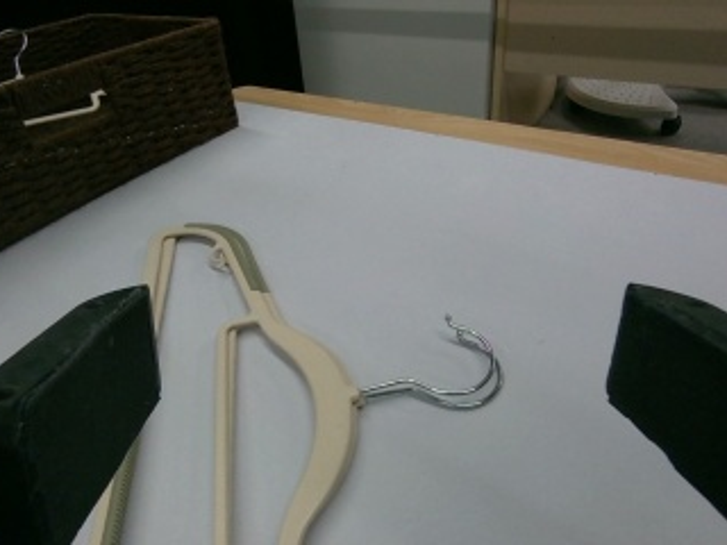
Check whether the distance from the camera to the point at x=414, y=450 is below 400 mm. Yes.
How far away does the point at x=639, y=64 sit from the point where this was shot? Around 130.0 cm.
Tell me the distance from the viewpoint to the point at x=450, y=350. Around 28.6 cm.
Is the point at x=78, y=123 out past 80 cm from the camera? No.
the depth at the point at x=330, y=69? Around 170.9 cm.
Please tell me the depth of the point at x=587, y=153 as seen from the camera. Around 48.9 cm.
